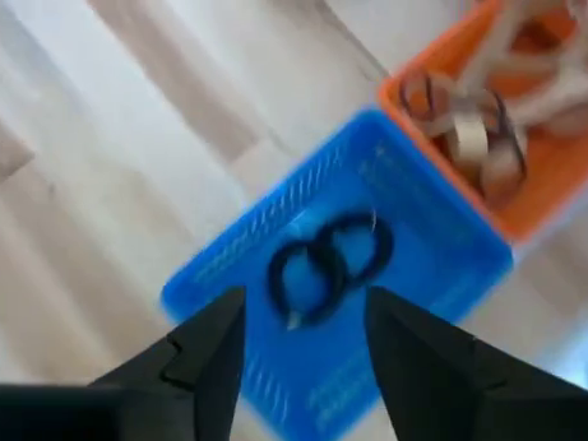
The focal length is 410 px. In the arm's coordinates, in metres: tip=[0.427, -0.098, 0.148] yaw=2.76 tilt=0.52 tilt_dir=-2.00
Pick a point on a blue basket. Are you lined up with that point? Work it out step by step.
Blue basket: at (308, 383)
Going straight down, the gripper lands at: (277, 300)
Gap right in the image ≈ 0.019 m
Gap up in the image ≈ -0.050 m
Image right, in the arm's axes = (cos(yaw), sin(yaw)) = (cos(2.76), sin(2.76)) = (-0.928, 0.372)
Image up, in the arm's axes = (-sin(yaw), cos(yaw)) = (-0.372, -0.928)
Move = gap right × image right + gap up × image up = 0.019 × (-0.928, 0.372) + (-0.050) × (-0.372, -0.928) = (0.001, 0.053) m
Target = tip + move = (0.427, -0.098) + (0.001, 0.053) = (0.428, -0.045) m
Length of the move = √(0.001² + 0.053²) = 0.053 m
Lined up (within 0.02 m)? 0.053 ≥ 0.02, so no
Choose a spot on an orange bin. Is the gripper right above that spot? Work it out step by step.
Orange bin: at (568, 161)
Going straight down, the gripper lands at: (277, 300)
Gap right in the image ≈ 0.178 m
Gap up in the image ≈ 0.084 m
Image right, in the arm's axes = (cos(yaw), sin(yaw)) = (cos(2.76), sin(2.76)) = (-0.928, 0.372)
Image up, in the arm's axes = (-sin(yaw), cos(yaw)) = (-0.372, -0.928)
Move = gap right × image right + gap up × image up = 0.178 × (-0.928, 0.372) + 0.084 × (-0.372, -0.928) = (-0.196, -0.012) m
Target = tip + move = (0.427, -0.098) + (-0.196, -0.012) = (0.231, -0.110) m
Length of the move = √((-0.196)² + (-0.012)²) = 0.196 m
Lined up (within 0.02 m)? 0.196 ≥ 0.02, so no
